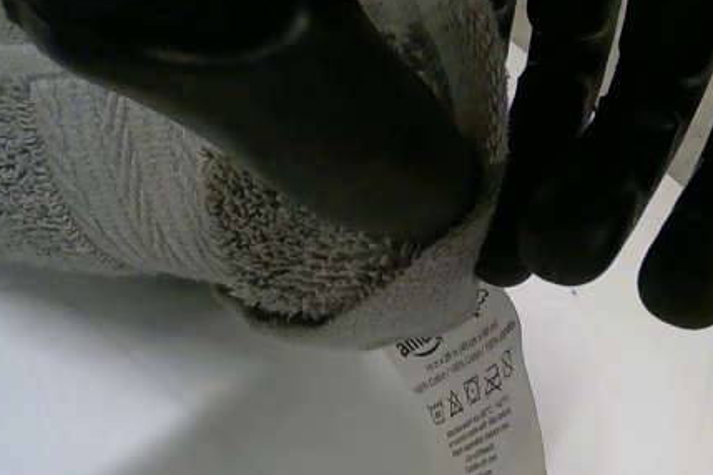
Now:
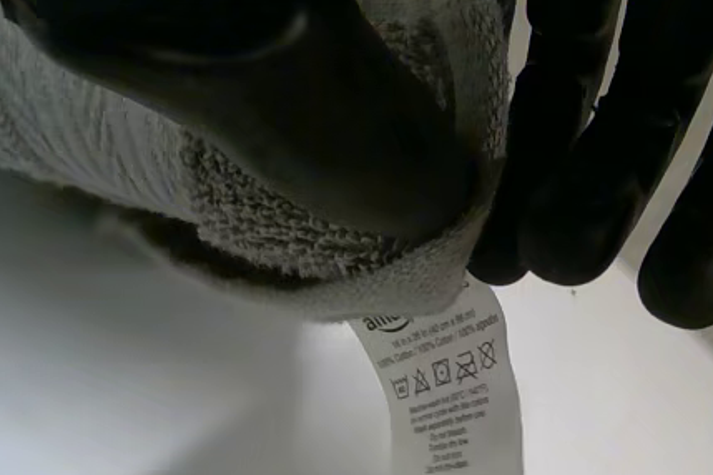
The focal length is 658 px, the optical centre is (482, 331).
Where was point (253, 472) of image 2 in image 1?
[335, 397]
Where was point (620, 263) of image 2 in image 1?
hidden
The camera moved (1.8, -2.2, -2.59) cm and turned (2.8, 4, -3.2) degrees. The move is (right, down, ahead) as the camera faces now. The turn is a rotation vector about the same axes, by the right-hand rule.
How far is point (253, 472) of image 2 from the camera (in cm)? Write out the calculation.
Match in image 1: (335, 397)
Lens distortion: small
Corrected for the turn = (335, 397) rotated by (-2.8, -4, 3.2) degrees = (280, 421)
Shift in y = 421 − 472 = -51 px
Pixels from centre = 421 − 331 = 90 px
Depth = (focal length × move down − pixels from centre × move ahead) / shift = (658 × (-2.2) − 90 × (-2.59)) / (-51) = (-1447.6 − (-233.1)) / (-51) = -1214.5 / (-51) = 23.8 cm
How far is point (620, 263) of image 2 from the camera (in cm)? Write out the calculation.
Match in image 1: hidden, so can't triangulate
Depth ≈ 67.1 cm
